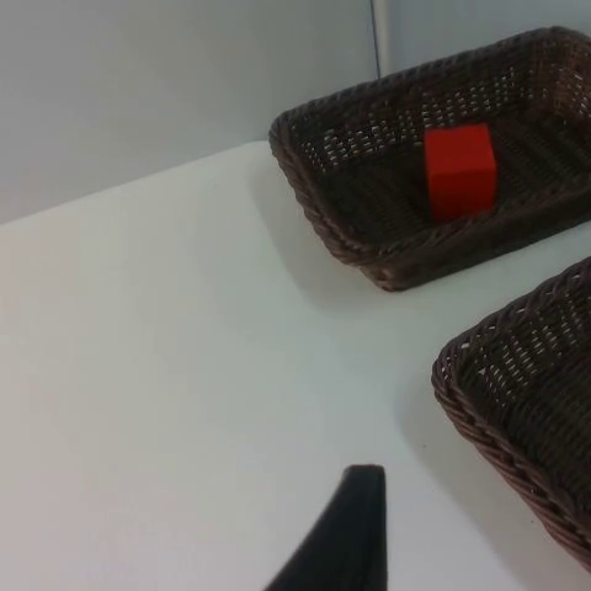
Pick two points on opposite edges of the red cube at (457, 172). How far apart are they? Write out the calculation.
Physical size ≈ 5.0 cm
Endpoints: (428, 176), (495, 168)
Size in the image = √((495 - 428)² + (176 - 168)²) = 67 px
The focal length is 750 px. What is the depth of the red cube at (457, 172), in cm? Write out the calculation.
Depth = focal length · physical size / size in the image = 750 · 5.0 / 67 = 56.0 cm
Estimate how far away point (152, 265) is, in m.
0.612
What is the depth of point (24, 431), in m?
0.519
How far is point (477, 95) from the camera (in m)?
0.659
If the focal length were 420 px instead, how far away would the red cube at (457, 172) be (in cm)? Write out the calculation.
Depth = focal length · physical size / size in the image = 420 · 5.0 / 67 = 31.3 cm
